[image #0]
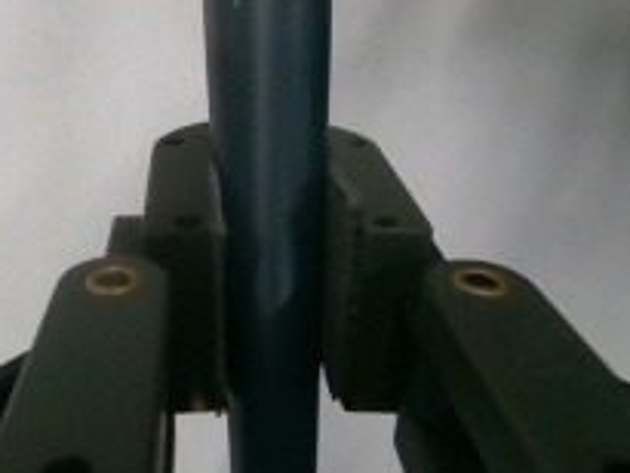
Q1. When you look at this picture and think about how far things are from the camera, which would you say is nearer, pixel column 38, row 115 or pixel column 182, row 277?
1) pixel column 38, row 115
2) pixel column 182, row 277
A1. 2)

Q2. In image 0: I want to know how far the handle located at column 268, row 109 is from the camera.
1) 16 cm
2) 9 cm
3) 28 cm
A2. 2)

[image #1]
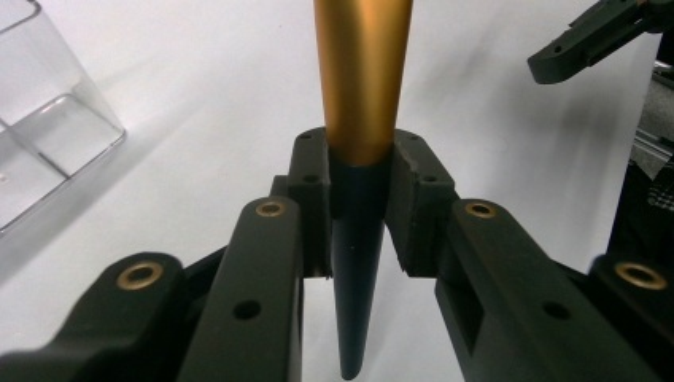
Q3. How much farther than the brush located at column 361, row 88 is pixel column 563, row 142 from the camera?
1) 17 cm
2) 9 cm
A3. 1)

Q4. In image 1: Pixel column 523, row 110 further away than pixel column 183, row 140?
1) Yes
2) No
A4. 1)

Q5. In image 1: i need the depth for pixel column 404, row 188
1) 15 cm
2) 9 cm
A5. 2)

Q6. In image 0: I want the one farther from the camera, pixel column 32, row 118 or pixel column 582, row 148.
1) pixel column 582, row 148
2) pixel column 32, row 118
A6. 1)

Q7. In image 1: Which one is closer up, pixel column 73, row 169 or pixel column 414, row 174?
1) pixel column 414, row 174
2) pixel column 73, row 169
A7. 1)

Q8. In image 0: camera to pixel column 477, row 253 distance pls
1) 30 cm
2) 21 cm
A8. 2)

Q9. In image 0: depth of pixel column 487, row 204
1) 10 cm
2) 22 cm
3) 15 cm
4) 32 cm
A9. 2)

